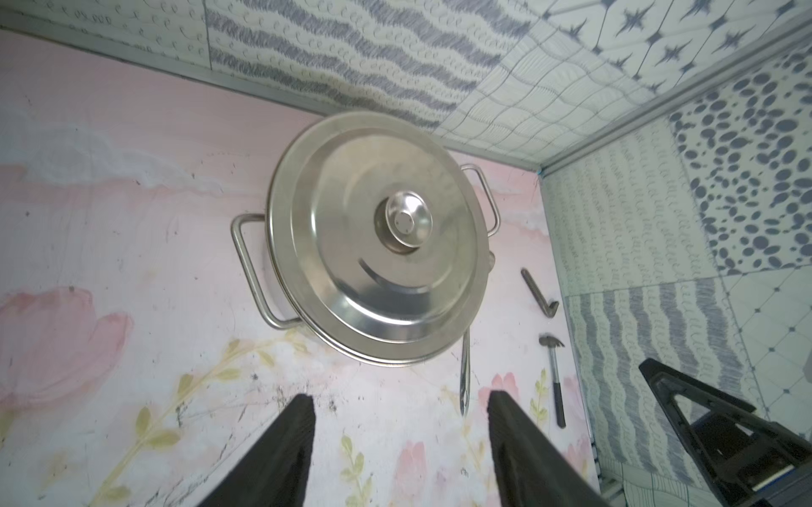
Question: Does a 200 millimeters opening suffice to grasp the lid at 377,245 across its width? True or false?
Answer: false

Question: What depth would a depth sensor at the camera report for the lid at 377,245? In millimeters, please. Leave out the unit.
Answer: 278

